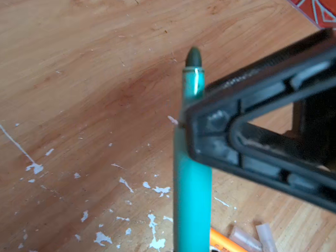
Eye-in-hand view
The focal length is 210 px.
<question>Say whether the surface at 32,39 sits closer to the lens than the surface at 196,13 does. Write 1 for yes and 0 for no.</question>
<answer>1</answer>
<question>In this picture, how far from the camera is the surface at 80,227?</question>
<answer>roughly 23.5 centimetres</answer>
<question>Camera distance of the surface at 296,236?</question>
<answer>roughly 24.9 centimetres</answer>
